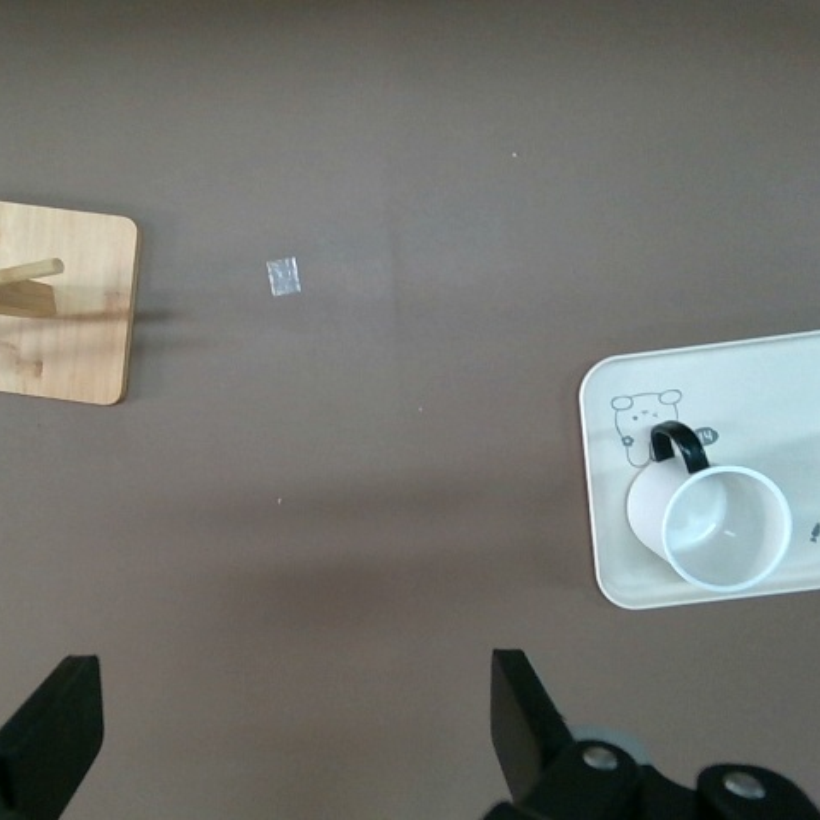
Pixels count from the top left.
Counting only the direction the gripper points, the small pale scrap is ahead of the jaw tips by 41.0 centimeters.
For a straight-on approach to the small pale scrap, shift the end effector 4.2 centimeters left and 15.2 centimeters up.
